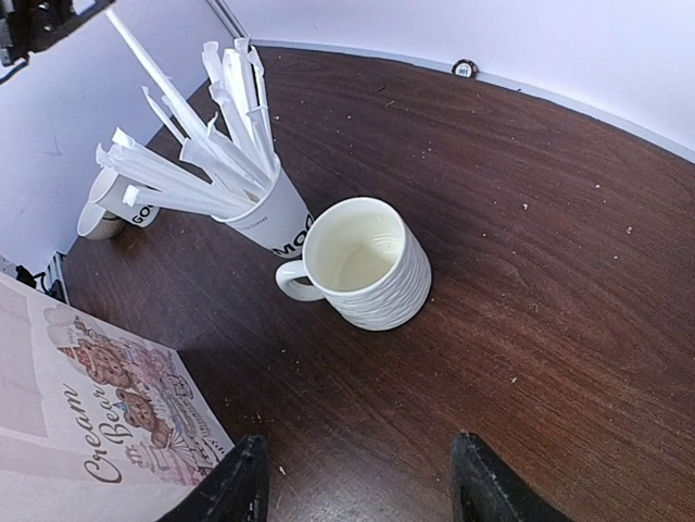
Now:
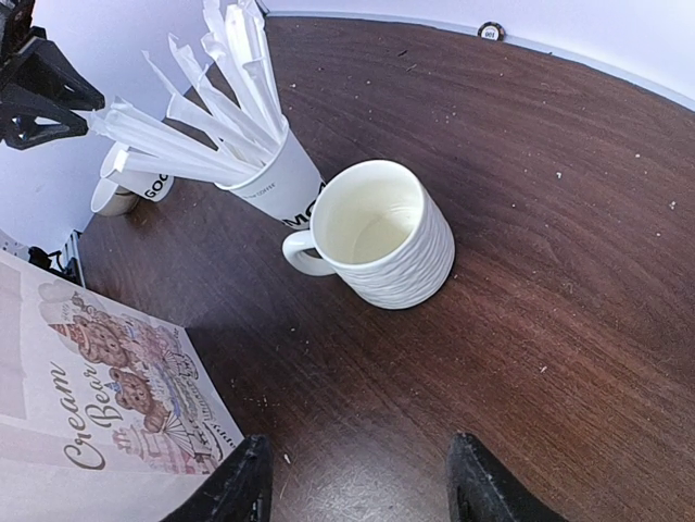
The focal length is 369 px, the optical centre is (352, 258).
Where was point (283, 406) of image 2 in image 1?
[277, 421]
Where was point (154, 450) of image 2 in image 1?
[163, 464]
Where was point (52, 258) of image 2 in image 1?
[37, 279]
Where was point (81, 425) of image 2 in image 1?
[97, 442]
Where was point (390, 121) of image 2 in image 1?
[370, 155]
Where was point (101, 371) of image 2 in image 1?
[109, 392]
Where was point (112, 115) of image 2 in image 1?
[115, 149]
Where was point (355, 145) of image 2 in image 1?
[338, 178]
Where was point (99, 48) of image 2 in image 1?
[86, 71]
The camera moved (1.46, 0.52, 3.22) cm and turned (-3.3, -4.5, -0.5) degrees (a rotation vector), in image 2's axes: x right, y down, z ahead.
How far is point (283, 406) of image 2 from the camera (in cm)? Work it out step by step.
Match in image 1: (277, 421)
Lens distortion: too large to triangulate
Depth ≈ 32.3 cm
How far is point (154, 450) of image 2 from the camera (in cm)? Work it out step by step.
Match in image 1: (163, 464)
Lens distortion: too large to triangulate
Depth ≈ 21.6 cm
